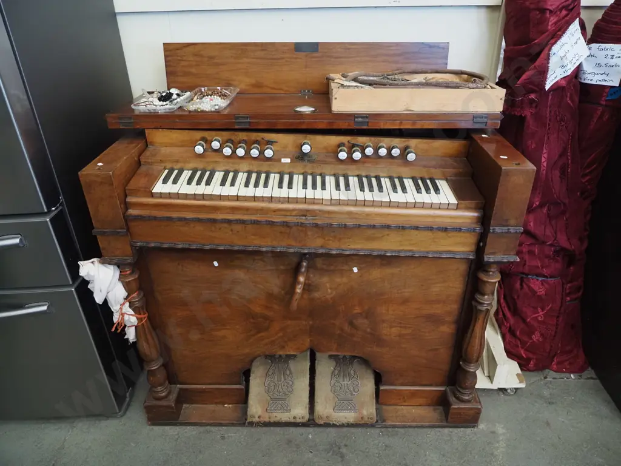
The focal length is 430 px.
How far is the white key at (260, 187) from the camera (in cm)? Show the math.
Edges: (261, 172), (258, 200)
Real size ≈ 8.3 cm
Size in pixels = √((261 - 258)² + (200 - 172)²) = 28 px
Depth = focal length × real size / size in pixels = 430 × 8.3 / 28 = 127.5 cm
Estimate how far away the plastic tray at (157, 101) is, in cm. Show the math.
Edges: (131, 104), (190, 98)
Real size ≈ 18.8 cm
Size in pixels = √((190 - 131)² + (104 - 98)²) = 59 px
Depth = focal length × real size / size in pixels = 430 × 18.8 / 59 = 137.0 cm
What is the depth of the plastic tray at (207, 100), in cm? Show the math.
Edges: (183, 106), (238, 89)
Real size ≈ 18.9 cm
Size in pixels = √((238 - 183)² + (106 - 89)²) = 58 px
Depth = focal length × real size / size in pixels = 430 × 18.9 / 58 = 140.1 cm
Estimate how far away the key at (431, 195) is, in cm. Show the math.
Edges: (426, 178), (437, 208)
Real size ≈ 9.3 cm
Size in pixels = √((437 - 426)² + (208 - 178)²) = 32 px
Depth = focal length × real size / size in pixels = 430 × 9.3 / 32 = 125.0 cm
